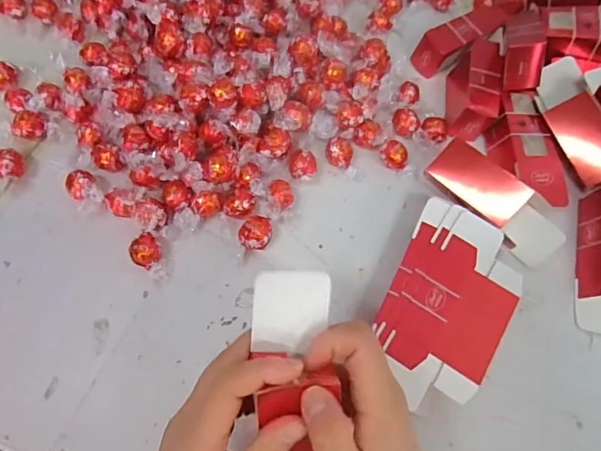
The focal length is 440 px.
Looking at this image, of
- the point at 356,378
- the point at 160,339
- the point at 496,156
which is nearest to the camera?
the point at 356,378

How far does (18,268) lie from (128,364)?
0.473ft

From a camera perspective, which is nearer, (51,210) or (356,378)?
(356,378)

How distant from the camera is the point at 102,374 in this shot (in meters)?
0.38

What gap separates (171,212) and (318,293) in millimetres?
218

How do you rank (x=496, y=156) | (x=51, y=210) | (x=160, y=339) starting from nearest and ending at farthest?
1. (x=160, y=339)
2. (x=51, y=210)
3. (x=496, y=156)

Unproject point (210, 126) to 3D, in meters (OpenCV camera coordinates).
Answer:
(-0.087, -0.096, 0.429)

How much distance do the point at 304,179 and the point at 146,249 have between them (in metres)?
0.16

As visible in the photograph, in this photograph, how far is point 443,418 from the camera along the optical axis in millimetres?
368

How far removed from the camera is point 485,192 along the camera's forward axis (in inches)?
16.42

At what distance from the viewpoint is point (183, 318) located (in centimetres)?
39.7

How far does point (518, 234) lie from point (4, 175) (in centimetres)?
49.8

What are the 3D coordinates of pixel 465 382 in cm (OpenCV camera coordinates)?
(13.2, 12.5, 35.3)

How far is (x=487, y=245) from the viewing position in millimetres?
406

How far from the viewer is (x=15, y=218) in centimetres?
42.6

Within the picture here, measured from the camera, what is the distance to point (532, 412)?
1.227 feet

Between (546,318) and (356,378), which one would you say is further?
(546,318)

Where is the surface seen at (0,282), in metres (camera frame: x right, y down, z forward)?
(-0.274, 0.052, 0.404)

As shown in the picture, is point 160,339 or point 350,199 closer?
point 160,339

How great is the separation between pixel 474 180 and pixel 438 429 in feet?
0.74

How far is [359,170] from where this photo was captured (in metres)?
0.46

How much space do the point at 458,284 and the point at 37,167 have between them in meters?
0.43

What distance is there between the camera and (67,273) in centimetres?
41.1
